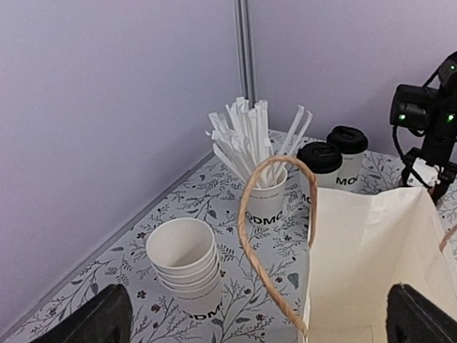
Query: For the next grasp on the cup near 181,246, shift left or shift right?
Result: left
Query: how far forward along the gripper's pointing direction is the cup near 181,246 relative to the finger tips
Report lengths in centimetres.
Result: 25.6 cm
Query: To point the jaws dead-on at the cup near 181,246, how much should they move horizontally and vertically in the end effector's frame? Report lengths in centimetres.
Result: 10.7 cm left, 22.3 cm down
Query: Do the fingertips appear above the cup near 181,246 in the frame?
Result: no
